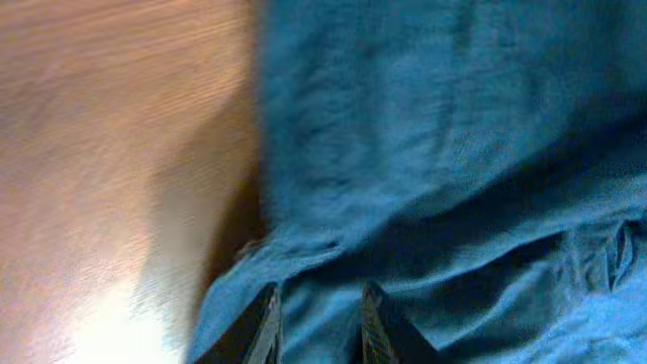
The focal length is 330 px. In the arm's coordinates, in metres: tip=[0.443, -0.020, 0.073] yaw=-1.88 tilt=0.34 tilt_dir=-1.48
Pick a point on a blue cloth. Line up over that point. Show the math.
Blue cloth: at (455, 109)
Where the gripper would land: (277, 205)
Offset right in the image: about 0.101 m
Offset up in the image: about 0.044 m
Image right, in the arm's axes = (cos(yaw), sin(yaw)) = (cos(-1.88), sin(-1.88)) = (-0.304, -0.953)
Image up, in the arm's axes = (-sin(yaw), cos(yaw)) = (0.953, -0.304)
Move = offset right * image right + offset up * image up = 0.101 * (-0.304, -0.953) + 0.044 * (0.953, -0.304) = (0.011, -0.110) m
Goal = tip + move = (0.443, -0.020) + (0.011, -0.110) = (0.454, -0.130) m
Length of the move = sqrt(0.011^2 + (-0.110)^2) = 0.111 m
Lined up before the move (within 0.02 m)? 0.111 >= 0.02, so no
